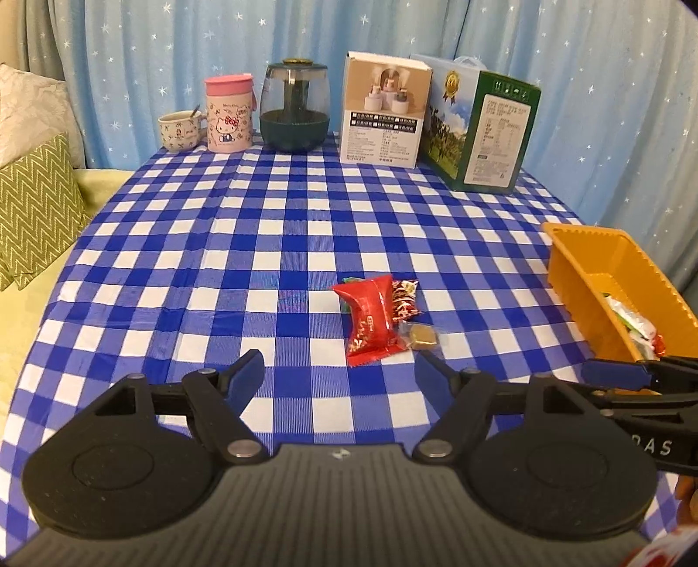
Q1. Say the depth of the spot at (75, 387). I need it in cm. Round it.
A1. About 19 centimetres

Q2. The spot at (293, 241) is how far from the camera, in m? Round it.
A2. About 0.36 metres

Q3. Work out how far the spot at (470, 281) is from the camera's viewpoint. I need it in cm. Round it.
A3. About 34 centimetres

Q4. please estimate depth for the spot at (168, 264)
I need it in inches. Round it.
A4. About 12 inches

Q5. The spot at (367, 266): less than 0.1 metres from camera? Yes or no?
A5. No

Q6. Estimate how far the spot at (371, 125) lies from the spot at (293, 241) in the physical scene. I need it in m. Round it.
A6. About 0.27 metres

